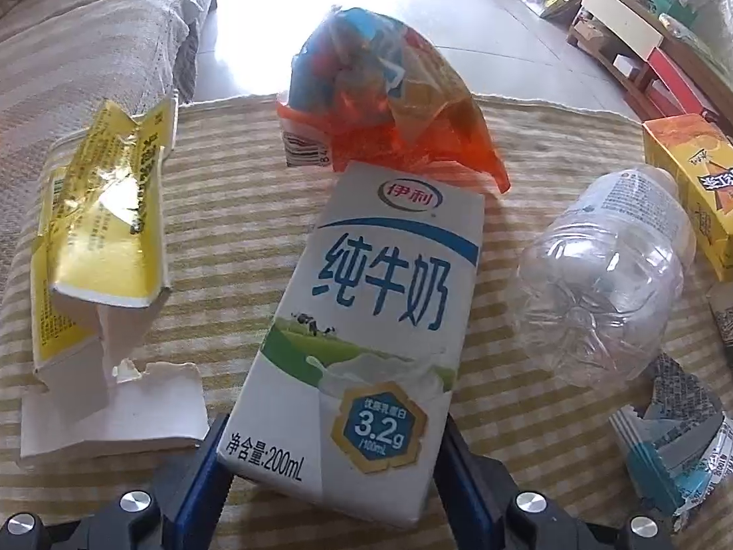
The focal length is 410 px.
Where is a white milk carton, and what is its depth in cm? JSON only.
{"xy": [339, 413], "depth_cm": 9.6}
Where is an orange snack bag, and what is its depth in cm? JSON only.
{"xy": [372, 94], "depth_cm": 11.4}
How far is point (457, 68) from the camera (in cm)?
105.6
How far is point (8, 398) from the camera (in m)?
0.126
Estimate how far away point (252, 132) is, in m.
0.195
